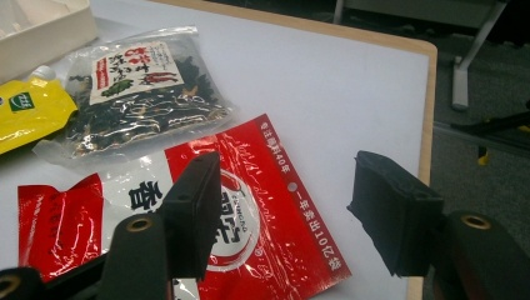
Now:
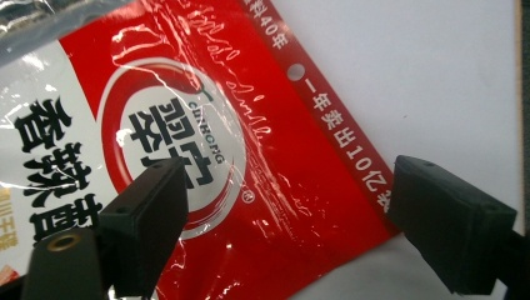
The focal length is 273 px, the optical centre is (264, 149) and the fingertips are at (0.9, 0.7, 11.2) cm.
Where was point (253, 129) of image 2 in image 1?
[265, 215]
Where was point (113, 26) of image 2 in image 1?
[195, 147]
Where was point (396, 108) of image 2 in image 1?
[346, 214]
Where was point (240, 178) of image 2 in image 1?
[255, 241]
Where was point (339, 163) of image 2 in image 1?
[309, 239]
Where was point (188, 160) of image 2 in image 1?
[228, 227]
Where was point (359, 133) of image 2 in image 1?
[322, 224]
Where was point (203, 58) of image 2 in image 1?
[242, 171]
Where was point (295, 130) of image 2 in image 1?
[288, 218]
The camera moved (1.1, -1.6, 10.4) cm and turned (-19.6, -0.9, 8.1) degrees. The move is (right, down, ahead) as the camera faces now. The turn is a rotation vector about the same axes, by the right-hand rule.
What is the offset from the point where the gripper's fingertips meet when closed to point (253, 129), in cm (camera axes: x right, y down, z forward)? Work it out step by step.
Match in image 1: (265, 215)
Lens distortion: small, but the shift is too small to rely on once the turn is undone
Estimated depth ≈ 12.5 cm
Right of the camera = (x - centre x) × depth / focal length = (253 - 264) × 12.5 / 273 = -0.5 cm
Down from the camera = (y - centre y) × depth / focal length = (129 - 149) × 12.5 / 273 = -0.9 cm
From the fingertips = (right, down, depth) - fingertips = (-0.5, -0.9, 12.5) - (0.9, 0.7, 11.2) = (-1.4, -1.6, 1.3) cm
Would closing now pinch that exact spot? no
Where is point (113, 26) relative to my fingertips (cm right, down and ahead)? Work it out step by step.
Match in image 1: (195, 147)
Lens distortion: small
With the camera's turn undone = (195, 147) rotated by (19.6, 0.9, -8.1) degrees = (189, 60)
Parallax in x = 189 - 113 = 76 px
Pixels from centre = 189 - 264 = -75 px
Depth = (focal length × move right - pixels from centre × move ahead) / parallax = (273 × 1.1 - (-75) × 10.4) / 76 = (300.3 - (-780)) / 76 = 1080.3 / 76 = 14.2 cm
Right of the camera ≈ -8.0 cm
Down from the camera ≈ -6.5 cm
From the fingertips = (right, down, depth) - fingertips = (-8.0, -6.5, 14.2) - (0.9, 0.7, 11.2) = (-8.9, -7.2, 3.0) cm
Would closing now pinch that exact spot? no
